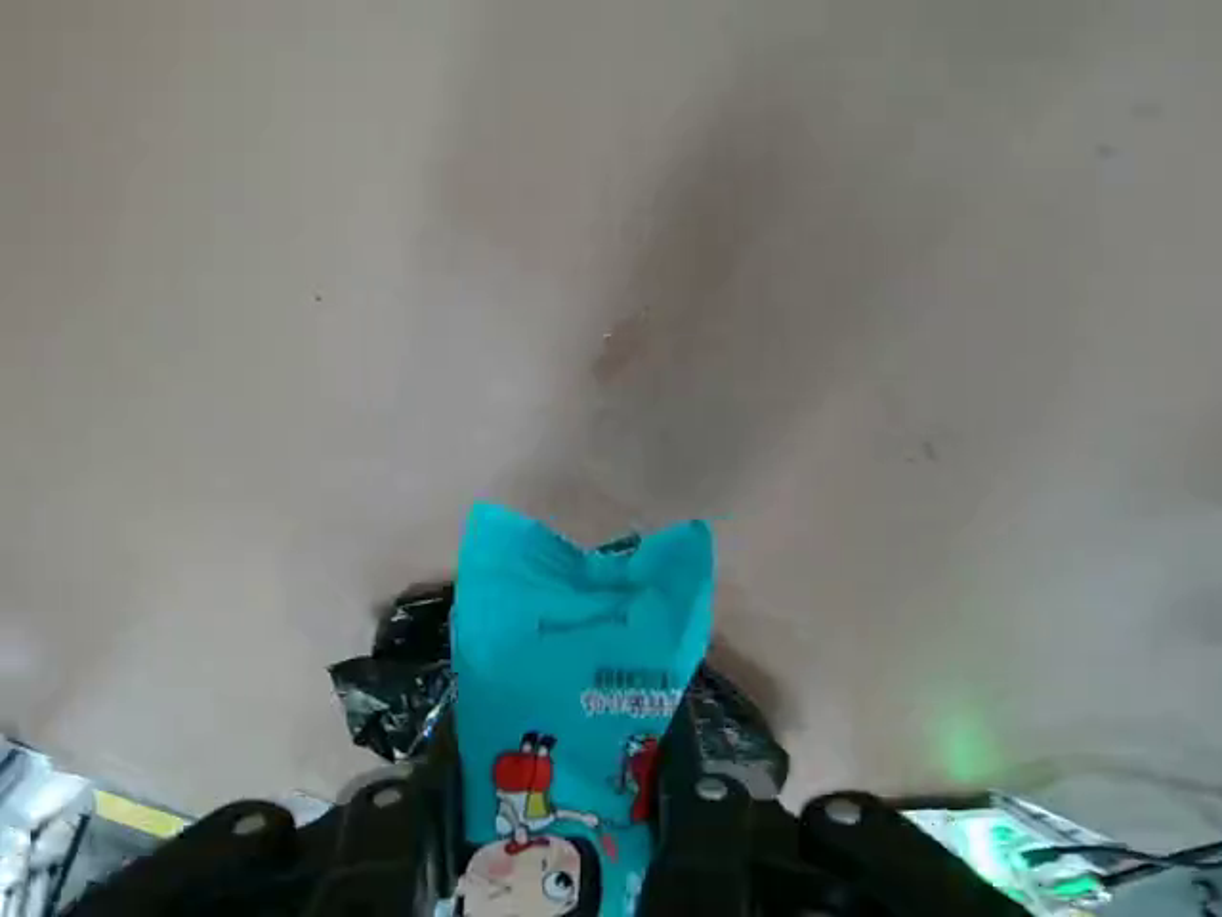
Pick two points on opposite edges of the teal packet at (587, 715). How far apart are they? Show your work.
Physical size ≈ 3.9 cm
Endpoints: (455, 709), (668, 719)
Apparent size = √((668 − 455)² + (719 − 709)²) = 213 px
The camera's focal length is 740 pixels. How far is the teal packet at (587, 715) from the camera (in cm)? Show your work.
Depth = focal length × physical size ÷ apparent size = 740 × 3.9 ÷ 213 = 13.5 cm
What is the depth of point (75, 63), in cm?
39.8
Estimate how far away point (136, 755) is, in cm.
96.3
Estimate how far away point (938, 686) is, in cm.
60.9
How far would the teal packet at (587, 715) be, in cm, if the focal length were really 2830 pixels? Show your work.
Depth = focal length × physical size ÷ apparent size = 2830 × 3.9 ÷ 213 = 51.8 cm
